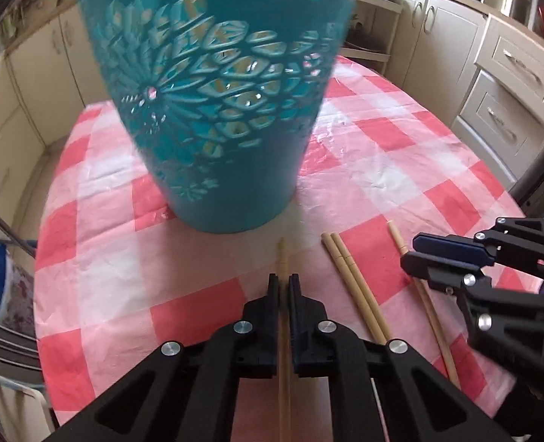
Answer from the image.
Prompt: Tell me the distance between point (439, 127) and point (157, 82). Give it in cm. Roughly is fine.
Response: Roughly 36 cm

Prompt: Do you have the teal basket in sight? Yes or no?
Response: Yes

